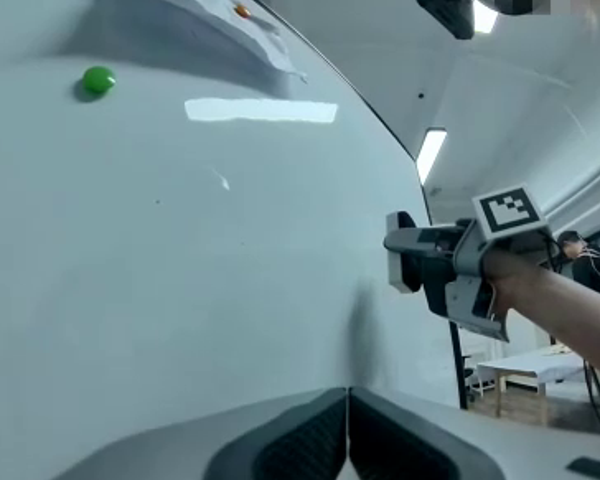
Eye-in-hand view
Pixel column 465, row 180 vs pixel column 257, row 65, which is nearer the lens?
pixel column 257, row 65
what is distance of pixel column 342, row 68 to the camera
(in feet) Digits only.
7.6
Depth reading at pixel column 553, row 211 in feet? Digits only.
6.3
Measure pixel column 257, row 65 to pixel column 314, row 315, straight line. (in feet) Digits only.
1.3
